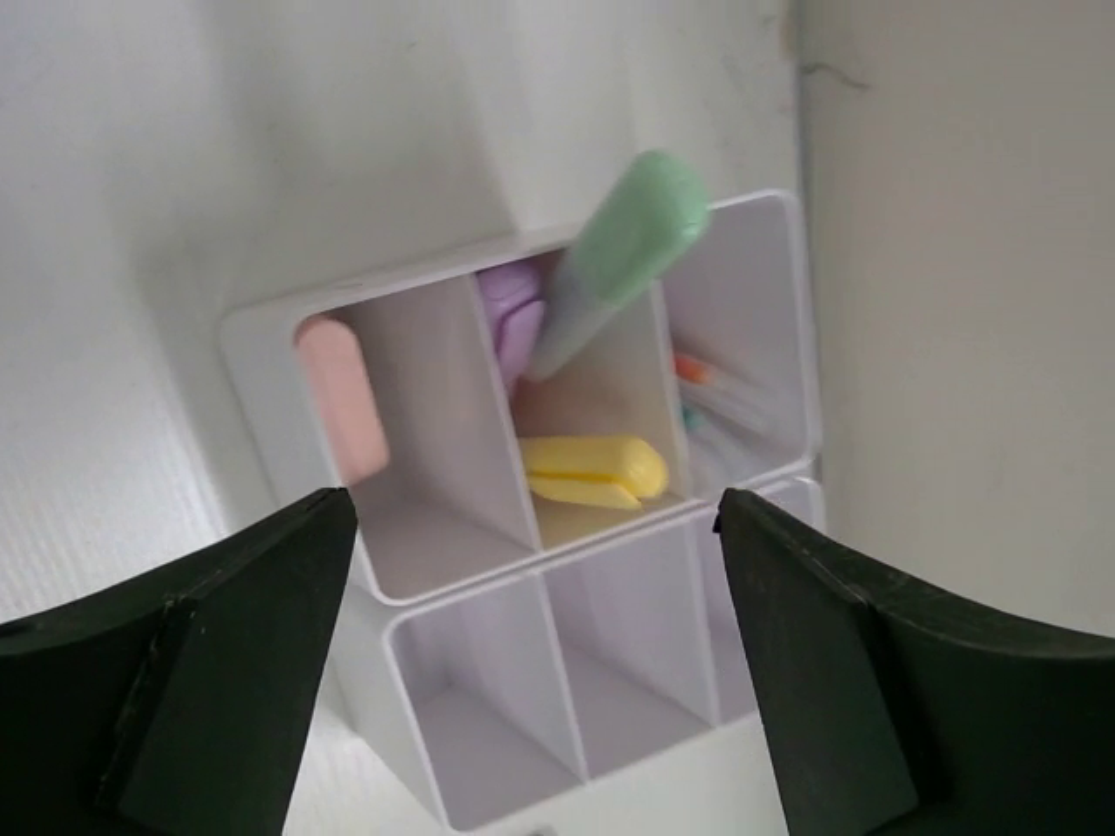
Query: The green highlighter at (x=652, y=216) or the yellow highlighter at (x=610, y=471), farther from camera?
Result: the yellow highlighter
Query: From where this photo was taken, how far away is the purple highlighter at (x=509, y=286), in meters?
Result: roughly 0.198 m
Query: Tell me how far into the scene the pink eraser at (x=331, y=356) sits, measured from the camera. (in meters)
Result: roughly 0.213 m
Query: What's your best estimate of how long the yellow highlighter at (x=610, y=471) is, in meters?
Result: roughly 0.045 m
